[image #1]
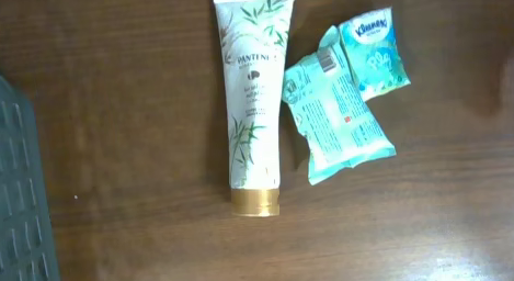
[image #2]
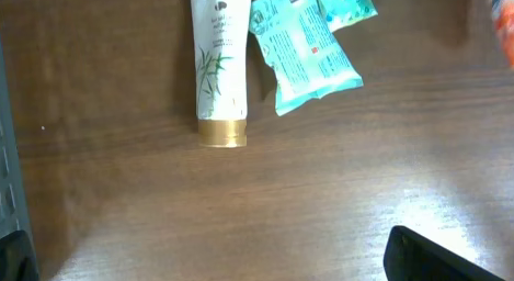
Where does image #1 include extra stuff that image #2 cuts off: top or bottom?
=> Top.
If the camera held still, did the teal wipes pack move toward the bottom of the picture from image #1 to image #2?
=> No.
